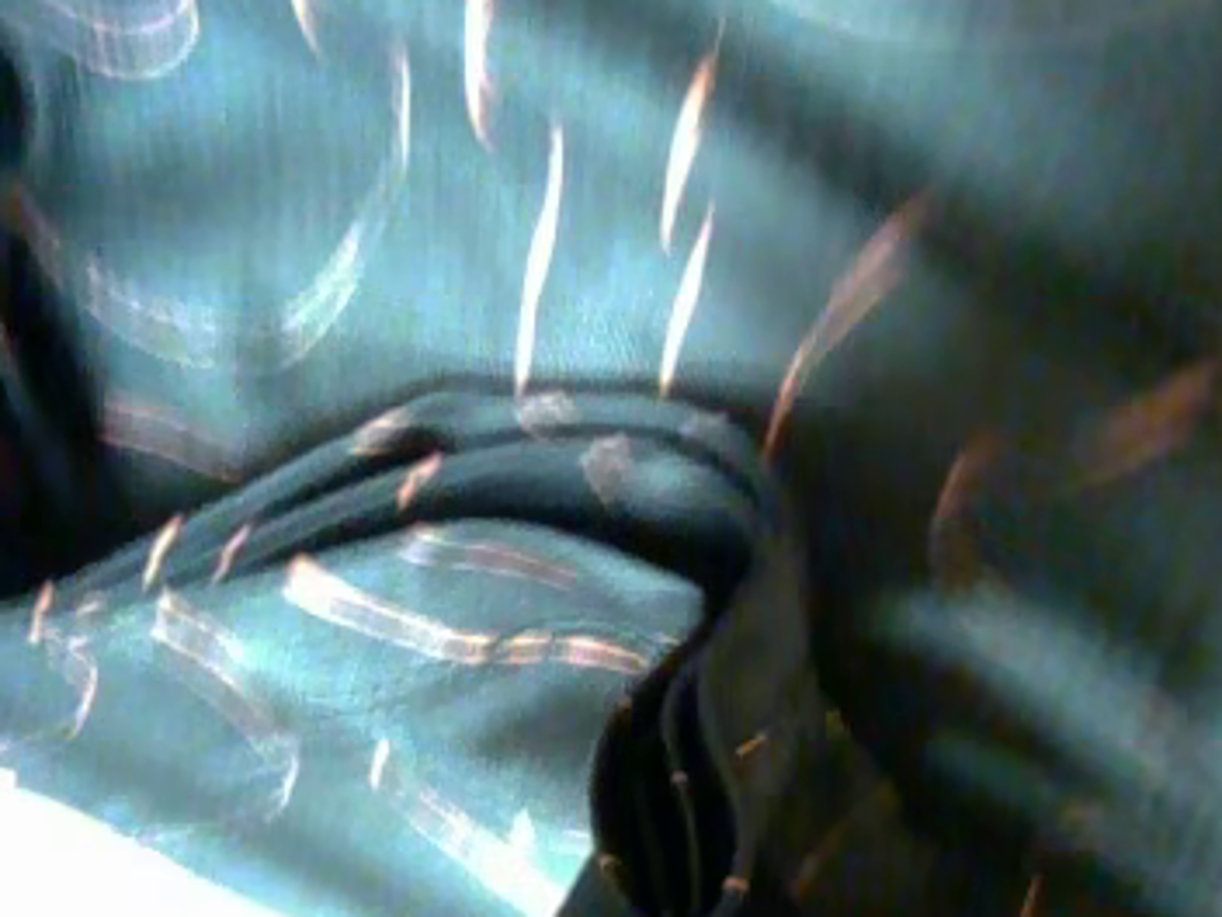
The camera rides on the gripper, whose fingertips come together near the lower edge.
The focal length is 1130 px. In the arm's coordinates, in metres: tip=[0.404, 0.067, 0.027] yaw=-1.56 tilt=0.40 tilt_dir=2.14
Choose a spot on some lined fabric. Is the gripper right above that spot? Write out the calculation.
Lined fabric: pixel (421, 248)
Where the gripper would land: (765, 671)
Error right in the picture: about -0.042 m
Error up in the picture: about 0.034 m
Picture right, in the arm's axes = (cos(yaw), sin(yaw)) = (cos(-1.56), sin(-1.56)) = (0.011, -1.000)
Picture up, in the arm's axes = (-sin(yaw), cos(yaw)) = (1.000, 0.011)
Move = error right * picture right + error up * picture up = -0.042 * (0.011, -1.000) + 0.034 * (1.000, 0.011) = (0.034, 0.042) m
Goal = tip + move = (0.404, 0.067) + (0.034, 0.042) = (0.438, 0.109) m
Distance to move = sqrt(0.034^2 + 0.042^2) = 0.054 m
Lined up (within 0.02 m)? 0.054 >= 0.02, so no
